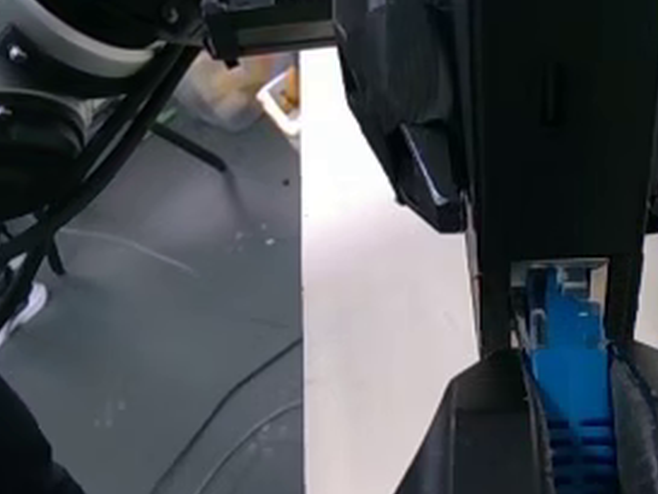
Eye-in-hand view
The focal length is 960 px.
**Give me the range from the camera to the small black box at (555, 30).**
0.087 meters.

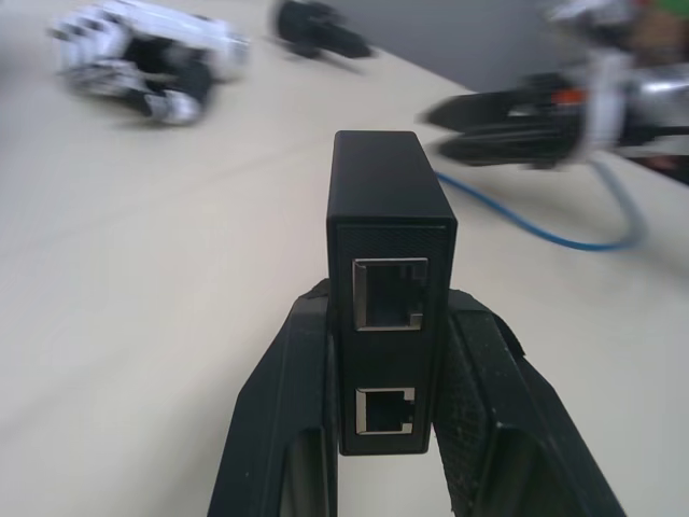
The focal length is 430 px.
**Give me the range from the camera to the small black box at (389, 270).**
0.071 meters.

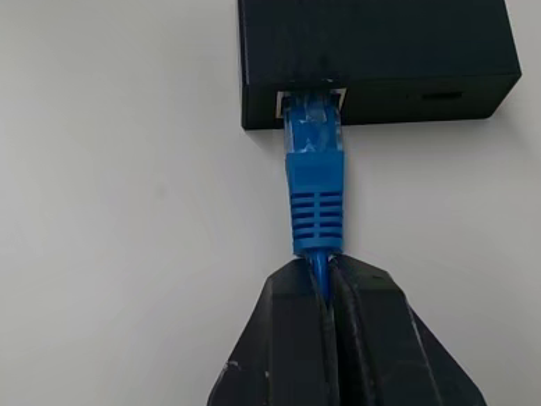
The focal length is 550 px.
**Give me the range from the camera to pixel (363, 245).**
0.118 meters.

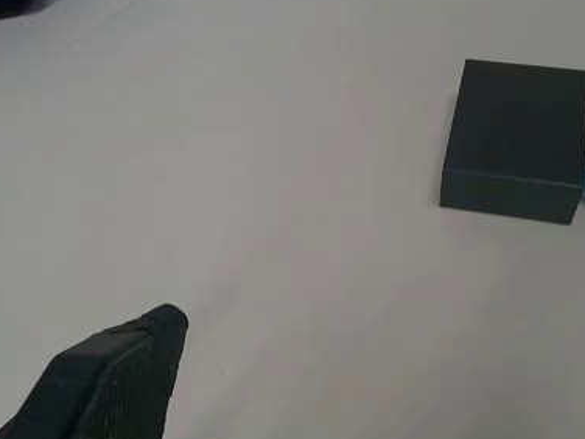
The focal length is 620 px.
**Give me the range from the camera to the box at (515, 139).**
0.196 meters.

